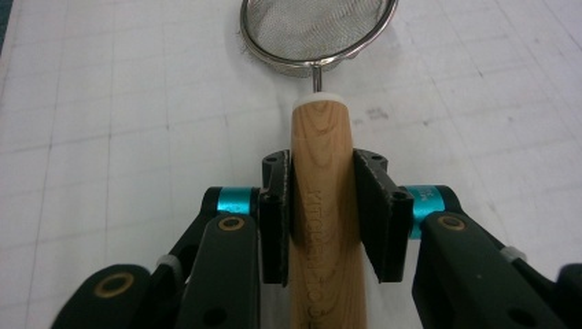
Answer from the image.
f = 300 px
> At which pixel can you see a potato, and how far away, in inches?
I don't see any potato in this image.
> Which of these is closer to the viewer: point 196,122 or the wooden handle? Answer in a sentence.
Between point 196,122 and the wooden handle, the lens is nearest to the wooden handle.
